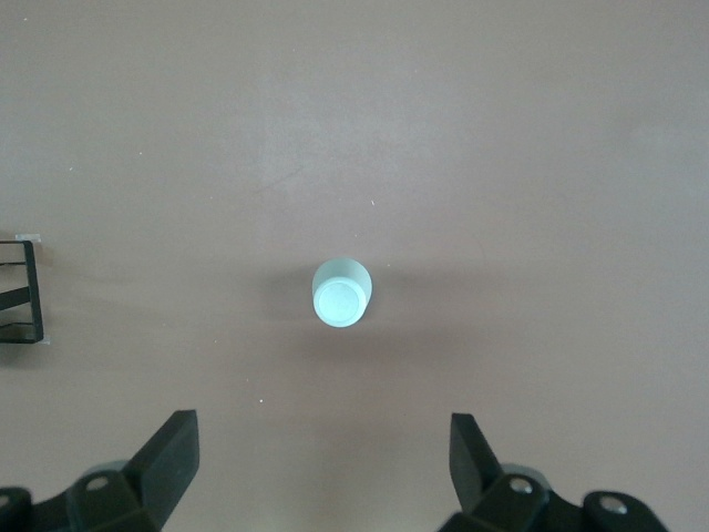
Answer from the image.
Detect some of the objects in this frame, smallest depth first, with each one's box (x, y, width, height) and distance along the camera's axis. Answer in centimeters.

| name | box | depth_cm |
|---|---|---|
| light blue cup | [312, 257, 60, 71] | 45.7 |
| black metal frame | [0, 241, 44, 103] | 54.6 |

